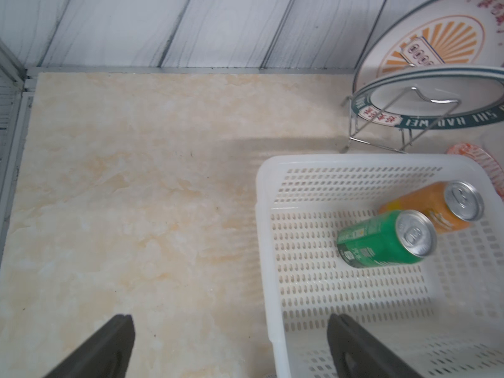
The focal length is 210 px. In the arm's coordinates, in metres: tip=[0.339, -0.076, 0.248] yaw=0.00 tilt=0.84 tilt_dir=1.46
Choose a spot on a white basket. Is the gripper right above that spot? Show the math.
White basket: at (438, 307)
Spot straight below the gripper: (205, 295)
Gap right in the image ≈ 0.375 m
Gap up in the image ≈ -0.022 m
Image right, in the arm's axes = (cos(yaw), sin(yaw)) = (cos(0.00), sin(0.00)) = (1.000, 0.000)
Image up, in the arm's axes = (-sin(yaw), cos(yaw)) = (0.000, 1.000)
Move = gap right × image right + gap up × image up = 0.375 × (1.000, 0.000) + (-0.022) × (0.000, 1.000) = (0.375, -0.022) m
New position = tip + move = (0.339, -0.076) + (0.375, -0.022) = (0.714, -0.098) m
Distance to move = √(0.375² + (-0.022)²) = 0.376 m
Lined up (within 0.02 m)? 0.376 ≥ 0.02, so no
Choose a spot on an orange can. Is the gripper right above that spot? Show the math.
Orange can: at (449, 201)
Spot straight below the gripper: (205, 295)
Gap right in the image ≈ 0.301 m
Gap up in the image ≈ 0.104 m
Image right, in the arm's axes = (cos(yaw), sin(yaw)) = (cos(0.00), sin(0.00)) = (1.000, 0.000)
Image up, in the arm's axes = (-sin(yaw), cos(yaw)) = (0.000, 1.000)
Move = gap right × image right + gap up × image up = 0.301 × (1.000, 0.000) + 0.104 × (0.000, 1.000) = (0.301, 0.104) m
New position = tip + move = (0.339, -0.076) + (0.301, 0.104) = (0.640, 0.028) m
Distance to move = √(0.301² + 0.104²) = 0.318 m
Lined up (within 0.02 m)? 0.318 ≥ 0.02, so no
